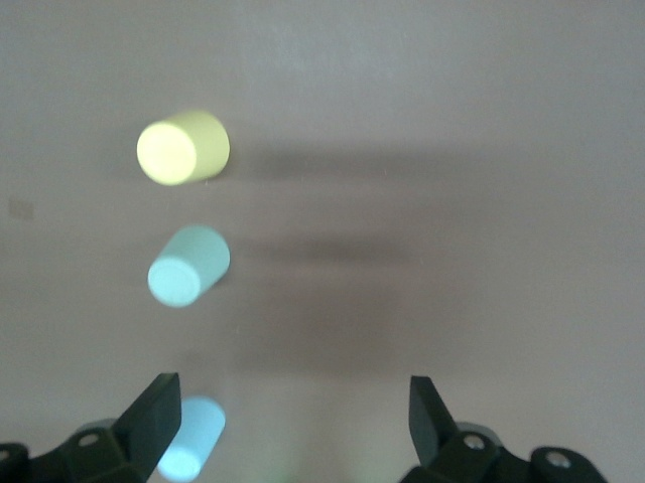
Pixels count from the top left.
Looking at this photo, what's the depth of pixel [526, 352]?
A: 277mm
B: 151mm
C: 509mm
C
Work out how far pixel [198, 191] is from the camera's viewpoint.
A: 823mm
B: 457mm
B
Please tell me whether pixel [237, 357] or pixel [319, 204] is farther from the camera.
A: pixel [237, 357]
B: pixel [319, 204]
A
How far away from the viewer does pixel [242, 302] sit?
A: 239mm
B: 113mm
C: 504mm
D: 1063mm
C
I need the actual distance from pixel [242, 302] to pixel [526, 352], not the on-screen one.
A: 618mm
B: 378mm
B
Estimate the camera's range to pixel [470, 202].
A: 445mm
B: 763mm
A
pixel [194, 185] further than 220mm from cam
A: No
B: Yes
B
